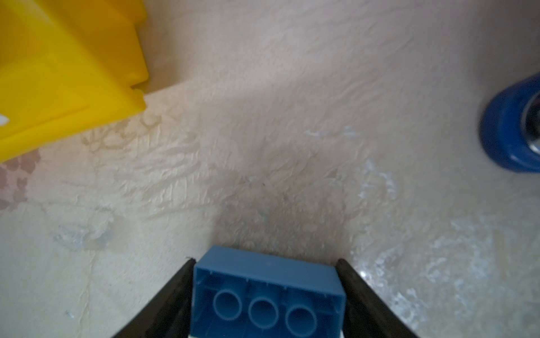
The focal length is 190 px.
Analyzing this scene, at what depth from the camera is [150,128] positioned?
0.356ft

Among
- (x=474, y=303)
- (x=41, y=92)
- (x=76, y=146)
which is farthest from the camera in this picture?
(x=76, y=146)

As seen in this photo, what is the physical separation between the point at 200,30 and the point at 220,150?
6.1cm

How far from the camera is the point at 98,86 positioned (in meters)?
0.07

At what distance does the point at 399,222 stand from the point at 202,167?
0.341 ft

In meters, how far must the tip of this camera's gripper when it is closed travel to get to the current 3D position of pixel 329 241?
0.04

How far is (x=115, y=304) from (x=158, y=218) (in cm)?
6.0

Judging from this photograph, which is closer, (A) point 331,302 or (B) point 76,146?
(A) point 331,302

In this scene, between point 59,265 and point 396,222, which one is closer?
point 396,222

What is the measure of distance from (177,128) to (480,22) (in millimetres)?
152

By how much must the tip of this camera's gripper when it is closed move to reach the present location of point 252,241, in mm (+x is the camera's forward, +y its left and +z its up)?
(9, 6, 12)

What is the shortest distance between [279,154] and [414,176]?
2.59 inches

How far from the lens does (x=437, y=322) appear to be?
93 millimetres

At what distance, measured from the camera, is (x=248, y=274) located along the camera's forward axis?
8.1 centimetres

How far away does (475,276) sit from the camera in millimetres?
89

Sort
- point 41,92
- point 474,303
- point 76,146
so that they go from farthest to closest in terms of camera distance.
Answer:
point 76,146
point 474,303
point 41,92

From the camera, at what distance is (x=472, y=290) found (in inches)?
3.53

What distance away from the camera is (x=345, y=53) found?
0.304 ft

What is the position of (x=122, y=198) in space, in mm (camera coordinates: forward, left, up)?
(113, 86, -18)

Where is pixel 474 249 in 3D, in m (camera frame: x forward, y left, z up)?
(0.089, -0.098, -0.037)

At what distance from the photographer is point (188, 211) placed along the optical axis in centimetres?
10.8

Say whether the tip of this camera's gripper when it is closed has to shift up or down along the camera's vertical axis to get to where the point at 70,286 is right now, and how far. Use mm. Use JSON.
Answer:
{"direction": "down", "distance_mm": 22}

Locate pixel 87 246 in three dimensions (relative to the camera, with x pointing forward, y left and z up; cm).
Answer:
(11.8, 11.2, -4.6)

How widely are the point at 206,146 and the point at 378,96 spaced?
0.09 m

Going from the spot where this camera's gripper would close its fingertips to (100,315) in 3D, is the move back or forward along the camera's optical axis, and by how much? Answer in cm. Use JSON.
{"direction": "forward", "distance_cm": 2.5}

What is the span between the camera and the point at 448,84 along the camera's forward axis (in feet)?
0.29

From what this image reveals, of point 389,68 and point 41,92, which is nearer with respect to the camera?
point 41,92
